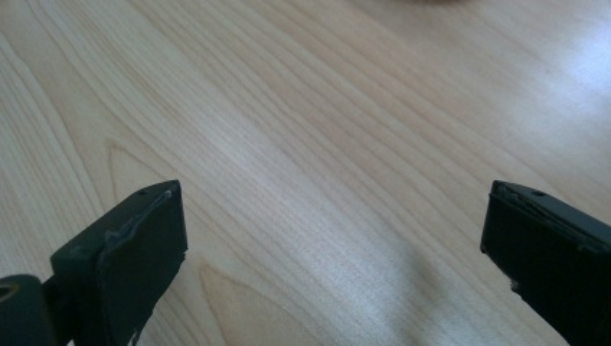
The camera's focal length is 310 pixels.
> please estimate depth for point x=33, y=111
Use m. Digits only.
0.146
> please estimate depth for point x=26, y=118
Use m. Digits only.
0.144
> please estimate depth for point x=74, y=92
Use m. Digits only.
0.153
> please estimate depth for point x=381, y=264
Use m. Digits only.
0.117
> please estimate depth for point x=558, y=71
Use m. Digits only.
0.176
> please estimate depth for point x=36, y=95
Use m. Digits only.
0.151
